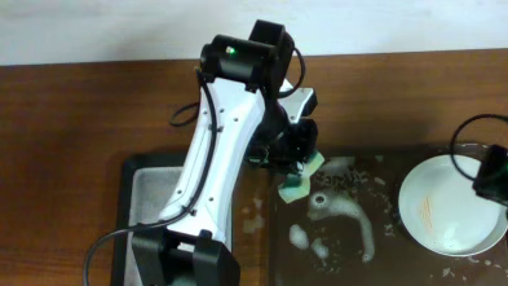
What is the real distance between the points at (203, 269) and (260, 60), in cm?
23.7
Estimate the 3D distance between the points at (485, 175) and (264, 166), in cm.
30.1
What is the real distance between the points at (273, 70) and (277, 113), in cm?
9.6
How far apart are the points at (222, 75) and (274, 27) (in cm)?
13.6
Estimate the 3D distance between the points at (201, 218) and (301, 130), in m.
0.26
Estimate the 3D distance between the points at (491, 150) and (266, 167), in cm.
30.7
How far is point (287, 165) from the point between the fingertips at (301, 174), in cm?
8.5
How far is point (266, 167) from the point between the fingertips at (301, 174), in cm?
8.6
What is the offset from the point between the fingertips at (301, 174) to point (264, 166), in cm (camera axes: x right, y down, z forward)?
-4.9, -0.3, -7.5
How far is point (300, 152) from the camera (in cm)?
79.5
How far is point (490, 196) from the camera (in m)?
0.79
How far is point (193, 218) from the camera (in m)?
0.60
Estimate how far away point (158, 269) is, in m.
0.61
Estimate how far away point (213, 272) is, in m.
0.59
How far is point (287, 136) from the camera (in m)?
0.79
